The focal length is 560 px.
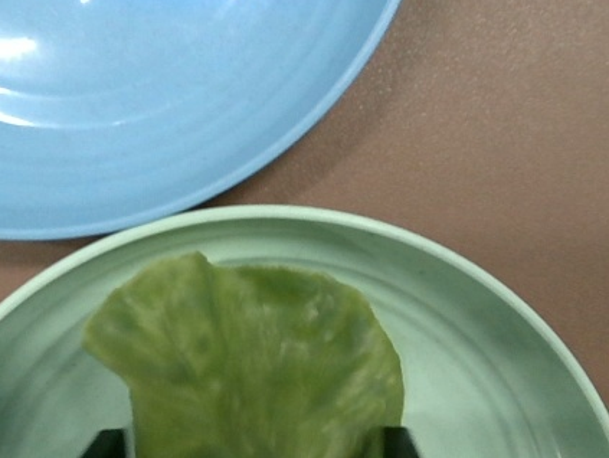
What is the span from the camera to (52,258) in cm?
15.6

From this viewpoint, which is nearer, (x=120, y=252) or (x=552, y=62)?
(x=120, y=252)

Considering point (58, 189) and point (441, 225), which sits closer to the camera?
point (58, 189)

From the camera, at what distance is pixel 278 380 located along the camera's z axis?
5.55 inches

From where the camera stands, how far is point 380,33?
134mm

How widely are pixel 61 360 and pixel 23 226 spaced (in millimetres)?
39

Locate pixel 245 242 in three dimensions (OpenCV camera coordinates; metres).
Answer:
(-0.015, 0.004, 0.144)

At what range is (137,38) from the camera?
0.501 feet

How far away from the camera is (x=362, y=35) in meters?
0.14

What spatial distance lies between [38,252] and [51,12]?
0.218 ft

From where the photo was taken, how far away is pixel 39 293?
0.13 m

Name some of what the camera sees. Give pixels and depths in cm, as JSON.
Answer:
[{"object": "lettuce", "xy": [259, 428], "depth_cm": 13.8}]

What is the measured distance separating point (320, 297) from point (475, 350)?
0.05m

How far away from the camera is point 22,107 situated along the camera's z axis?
0.15m

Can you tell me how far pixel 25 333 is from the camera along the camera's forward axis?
134 millimetres

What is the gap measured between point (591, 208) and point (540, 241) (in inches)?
0.71

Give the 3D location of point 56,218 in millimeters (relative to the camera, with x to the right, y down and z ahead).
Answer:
(-60, -3, 134)
